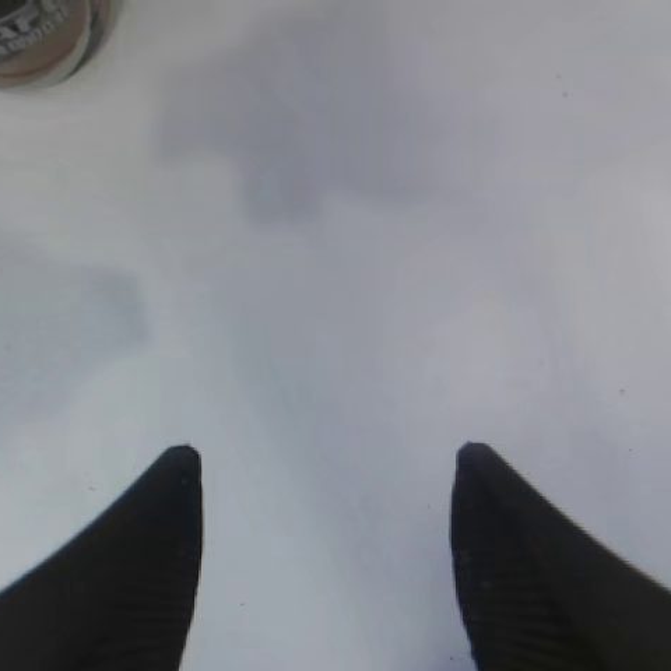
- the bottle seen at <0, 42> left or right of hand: Left
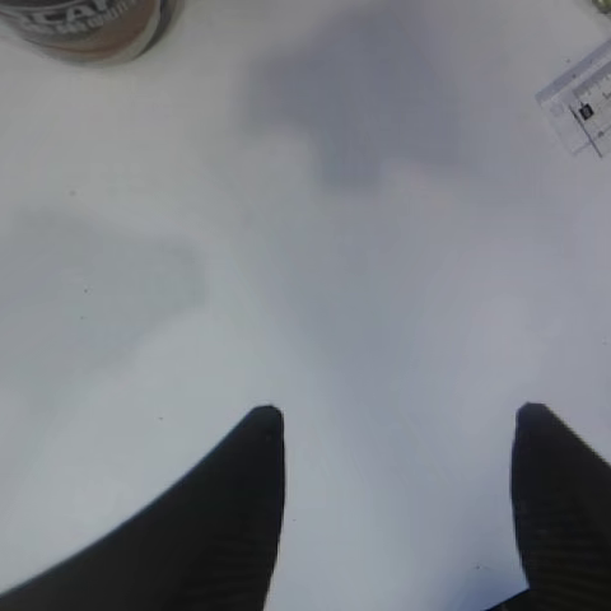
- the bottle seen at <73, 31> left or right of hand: Left
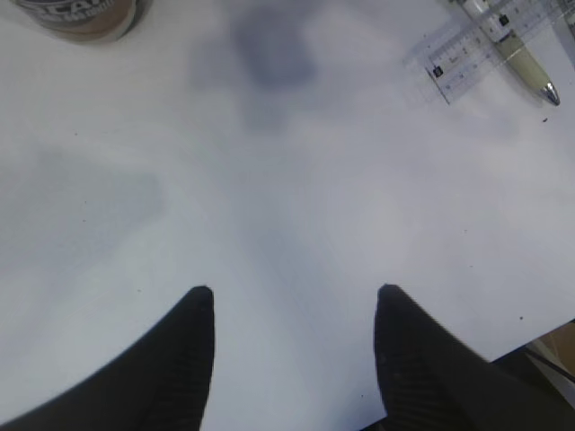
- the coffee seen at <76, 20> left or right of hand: Left
